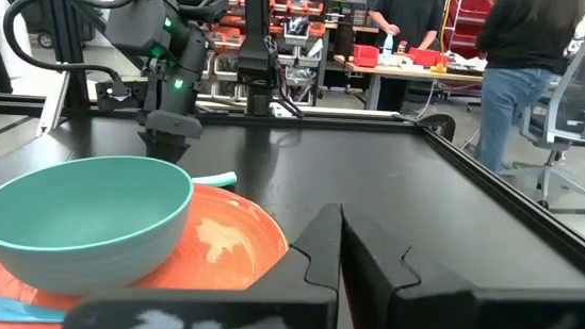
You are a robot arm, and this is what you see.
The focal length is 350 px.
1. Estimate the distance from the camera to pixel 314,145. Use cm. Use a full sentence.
From the look of it, pixel 314,145 is 63.0 centimetres from the camera.
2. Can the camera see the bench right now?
Yes
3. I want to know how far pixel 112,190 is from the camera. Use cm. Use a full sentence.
Pixel 112,190 has a depth from the camera of 34.4 centimetres.
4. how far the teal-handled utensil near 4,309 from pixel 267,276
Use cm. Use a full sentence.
A string stretched from the teal-handled utensil near 4,309 to pixel 267,276 would measure 28.6 centimetres.
